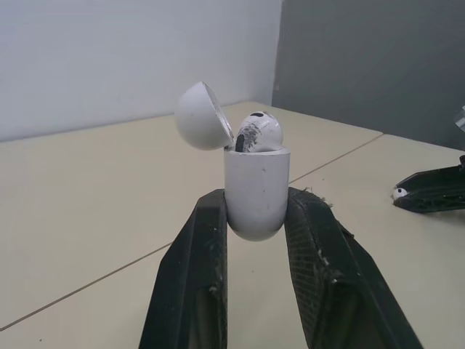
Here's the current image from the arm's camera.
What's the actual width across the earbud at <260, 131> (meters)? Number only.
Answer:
0.013
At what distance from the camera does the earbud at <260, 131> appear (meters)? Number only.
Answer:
0.082
